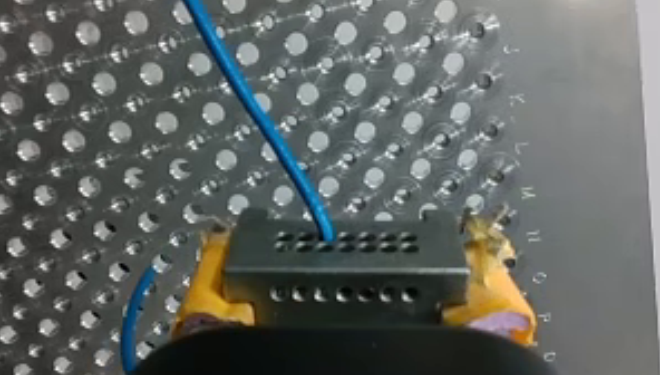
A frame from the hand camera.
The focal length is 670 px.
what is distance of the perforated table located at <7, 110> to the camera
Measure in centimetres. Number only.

28.3

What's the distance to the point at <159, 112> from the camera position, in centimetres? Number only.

28.0

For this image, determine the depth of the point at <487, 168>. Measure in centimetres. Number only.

28.2

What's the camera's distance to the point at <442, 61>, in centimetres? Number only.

27.0

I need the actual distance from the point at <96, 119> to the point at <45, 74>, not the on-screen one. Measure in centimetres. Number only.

2.6

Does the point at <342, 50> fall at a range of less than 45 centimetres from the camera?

Yes

